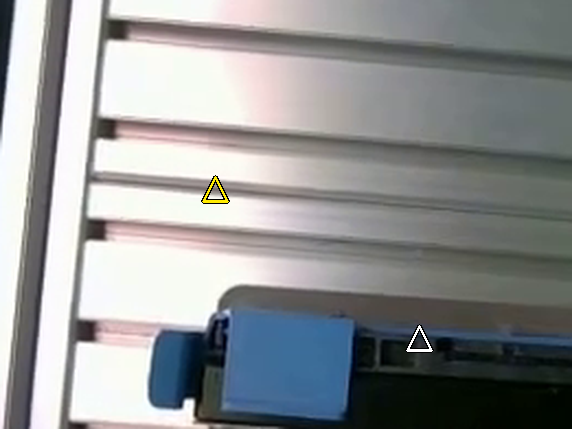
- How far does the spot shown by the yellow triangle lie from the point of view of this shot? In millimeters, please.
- Its depth is about 351 millimetres.
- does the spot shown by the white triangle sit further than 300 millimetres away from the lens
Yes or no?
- No
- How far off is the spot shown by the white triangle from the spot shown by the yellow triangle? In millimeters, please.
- About 181 millimetres, straight-line.
